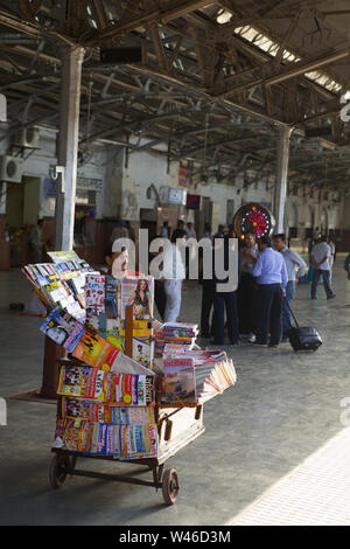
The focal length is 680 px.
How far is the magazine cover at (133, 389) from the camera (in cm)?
396.3
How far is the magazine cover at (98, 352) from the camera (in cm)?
407.0
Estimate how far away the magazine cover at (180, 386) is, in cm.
404.3
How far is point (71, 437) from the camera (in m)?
4.133
